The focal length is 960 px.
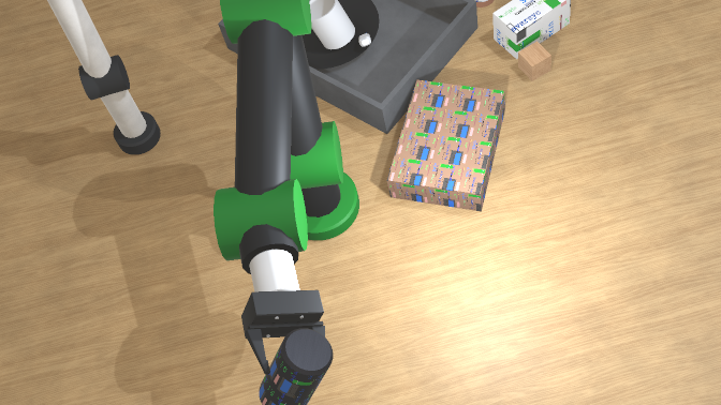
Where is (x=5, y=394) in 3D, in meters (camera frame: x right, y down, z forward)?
(-0.578, 0.314, 1.595)

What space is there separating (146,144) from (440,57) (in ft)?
1.87

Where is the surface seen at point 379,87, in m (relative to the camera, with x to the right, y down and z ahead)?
(0.036, -0.219, 1.815)

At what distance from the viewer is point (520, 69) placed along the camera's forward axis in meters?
1.79

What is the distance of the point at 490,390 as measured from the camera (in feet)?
4.85

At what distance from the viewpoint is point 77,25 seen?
5.140 ft

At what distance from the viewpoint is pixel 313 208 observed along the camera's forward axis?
1.62 m

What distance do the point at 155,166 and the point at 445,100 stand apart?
1.817 feet

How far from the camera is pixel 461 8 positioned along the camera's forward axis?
182.5 cm

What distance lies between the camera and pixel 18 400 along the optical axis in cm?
158.7

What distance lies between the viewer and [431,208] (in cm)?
166.2

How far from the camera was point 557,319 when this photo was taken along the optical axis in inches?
59.89

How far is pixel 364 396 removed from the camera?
1502 mm

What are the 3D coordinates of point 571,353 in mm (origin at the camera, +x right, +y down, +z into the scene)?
(329, 235, 1489)

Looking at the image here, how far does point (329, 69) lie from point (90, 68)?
0.46m
